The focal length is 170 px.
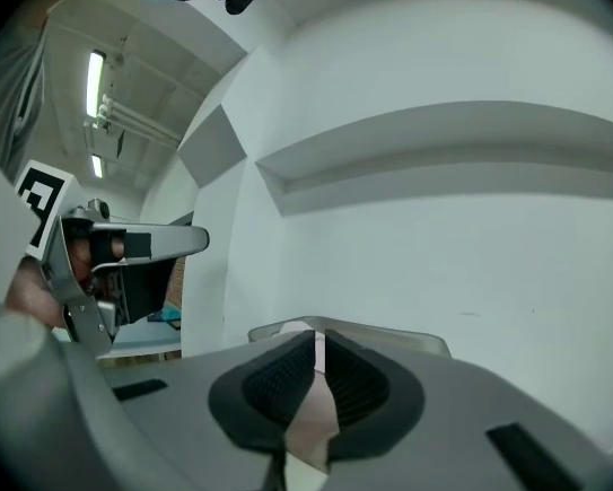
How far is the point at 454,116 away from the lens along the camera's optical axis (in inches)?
9.96

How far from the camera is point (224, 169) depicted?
60.4cm

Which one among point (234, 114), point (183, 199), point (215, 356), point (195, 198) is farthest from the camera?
point (183, 199)

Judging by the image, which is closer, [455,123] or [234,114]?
[455,123]

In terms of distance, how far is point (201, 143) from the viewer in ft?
1.841

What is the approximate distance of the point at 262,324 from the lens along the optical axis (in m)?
0.536

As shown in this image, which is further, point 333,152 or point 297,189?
point 297,189

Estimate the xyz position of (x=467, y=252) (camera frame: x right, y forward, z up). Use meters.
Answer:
(0.373, 0.299, -0.013)

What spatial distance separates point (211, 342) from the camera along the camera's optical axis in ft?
1.521

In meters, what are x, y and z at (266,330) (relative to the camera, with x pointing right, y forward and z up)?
(-0.091, 0.355, -0.189)

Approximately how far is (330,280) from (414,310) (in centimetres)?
24.3

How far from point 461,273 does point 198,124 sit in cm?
95.7

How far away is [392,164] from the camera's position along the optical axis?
0.437 meters

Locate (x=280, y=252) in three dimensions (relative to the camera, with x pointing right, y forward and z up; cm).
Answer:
(-9.5, 61.9, -2.5)

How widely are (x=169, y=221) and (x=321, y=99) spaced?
1.432m

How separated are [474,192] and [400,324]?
385mm

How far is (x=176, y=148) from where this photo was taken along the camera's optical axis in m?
2.039

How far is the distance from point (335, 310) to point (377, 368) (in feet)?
1.403

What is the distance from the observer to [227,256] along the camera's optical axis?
468 mm

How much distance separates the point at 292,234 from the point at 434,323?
1.639 ft

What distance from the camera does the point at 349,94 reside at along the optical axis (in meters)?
0.373

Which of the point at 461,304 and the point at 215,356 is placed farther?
the point at 461,304

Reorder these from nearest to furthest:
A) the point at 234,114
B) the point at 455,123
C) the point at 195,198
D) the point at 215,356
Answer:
the point at 215,356, the point at 455,123, the point at 234,114, the point at 195,198
